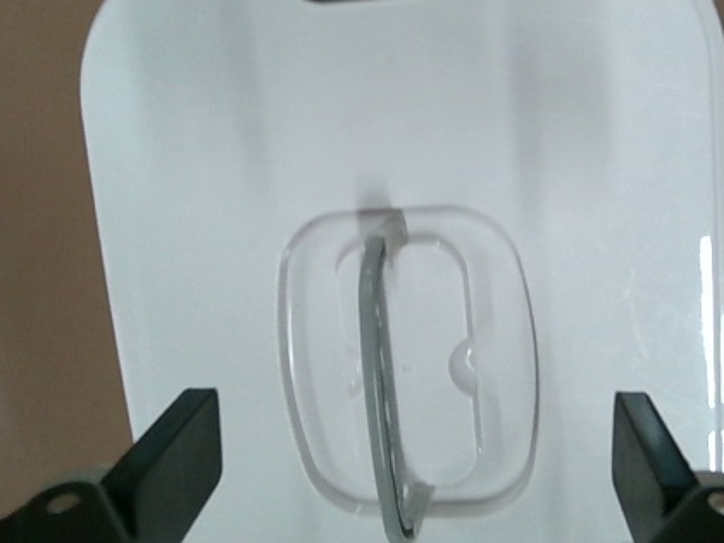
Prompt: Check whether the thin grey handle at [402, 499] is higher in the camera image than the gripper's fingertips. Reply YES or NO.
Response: NO

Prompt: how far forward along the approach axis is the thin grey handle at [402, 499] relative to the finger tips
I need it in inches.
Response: 2.5 inches

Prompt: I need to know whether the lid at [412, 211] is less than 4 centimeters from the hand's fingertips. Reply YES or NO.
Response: NO

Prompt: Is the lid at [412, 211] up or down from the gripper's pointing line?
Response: up

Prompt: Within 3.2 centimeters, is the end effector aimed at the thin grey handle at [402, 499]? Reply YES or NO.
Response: NO

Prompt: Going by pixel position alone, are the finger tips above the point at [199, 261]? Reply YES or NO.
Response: NO

